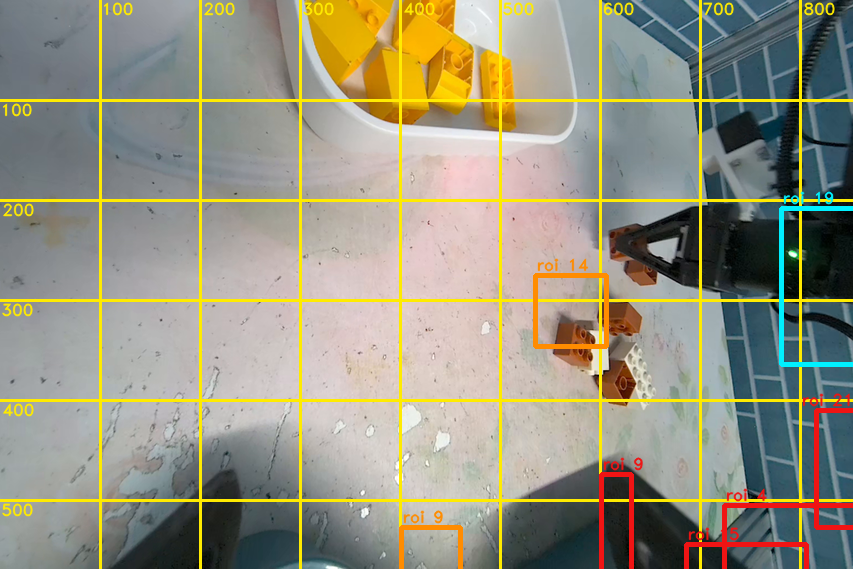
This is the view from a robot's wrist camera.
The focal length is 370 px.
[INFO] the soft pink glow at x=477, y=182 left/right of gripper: Right
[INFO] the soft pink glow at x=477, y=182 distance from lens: 34.2 cm
